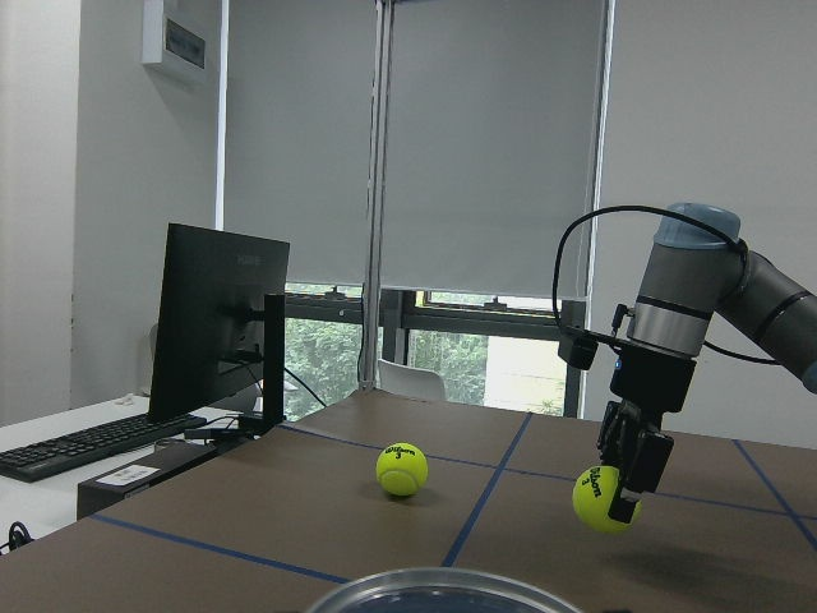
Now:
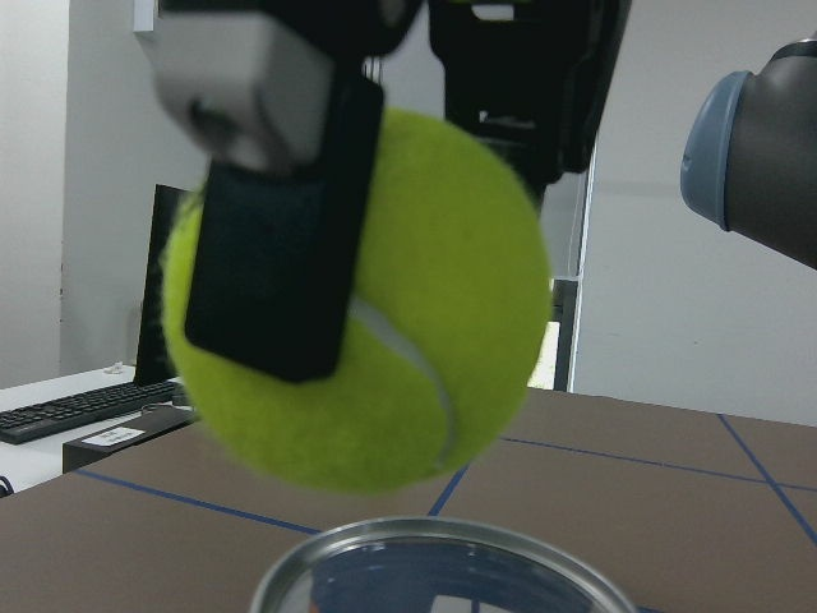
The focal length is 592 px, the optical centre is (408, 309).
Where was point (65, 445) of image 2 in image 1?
[80, 485]
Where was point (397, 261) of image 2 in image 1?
moved
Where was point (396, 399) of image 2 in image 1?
moved
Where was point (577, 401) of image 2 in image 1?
[590, 429]
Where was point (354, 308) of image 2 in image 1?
moved
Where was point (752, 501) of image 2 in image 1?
[773, 535]
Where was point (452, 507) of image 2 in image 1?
[470, 548]
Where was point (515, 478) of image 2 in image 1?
[532, 515]
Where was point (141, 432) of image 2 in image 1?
[155, 470]
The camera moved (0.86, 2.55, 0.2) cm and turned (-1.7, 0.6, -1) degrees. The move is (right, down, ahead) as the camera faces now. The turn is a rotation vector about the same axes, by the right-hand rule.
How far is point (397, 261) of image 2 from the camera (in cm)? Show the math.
In image 1: it moved, so can't triangulate
Depth by eye ≈ 9.1 cm
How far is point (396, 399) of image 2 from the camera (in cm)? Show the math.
In image 1: it moved, so can't triangulate
Depth by eye ≈ 9.4 cm
